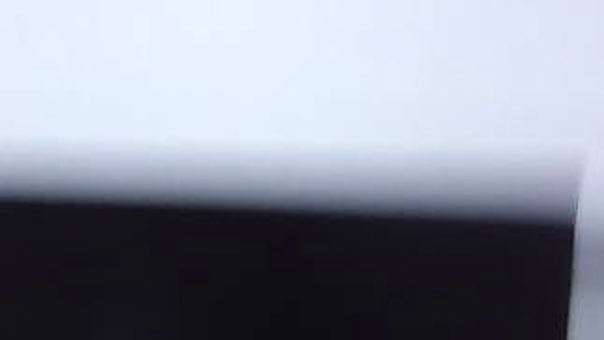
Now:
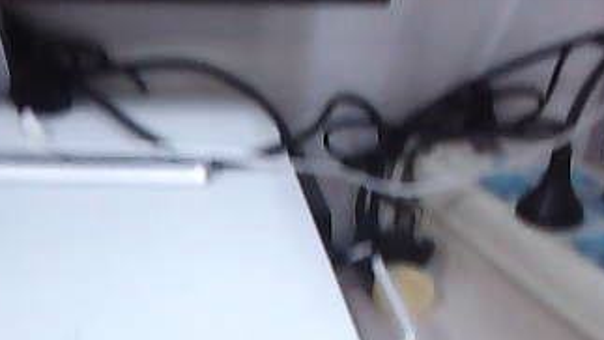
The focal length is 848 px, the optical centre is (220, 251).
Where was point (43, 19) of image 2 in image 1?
out of view
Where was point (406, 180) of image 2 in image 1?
out of view
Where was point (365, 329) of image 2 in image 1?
out of view
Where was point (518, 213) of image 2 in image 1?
out of view
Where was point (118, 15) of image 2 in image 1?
out of view
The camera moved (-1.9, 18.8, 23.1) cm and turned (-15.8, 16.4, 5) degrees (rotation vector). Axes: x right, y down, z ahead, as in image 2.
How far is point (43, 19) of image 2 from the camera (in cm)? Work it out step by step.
Match in image 1: out of view, so can't triangulate
Estimated depth: about 56.0 cm
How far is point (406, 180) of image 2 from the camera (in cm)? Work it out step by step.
Match in image 1: out of view, so can't triangulate
Estimated depth: about 53.3 cm
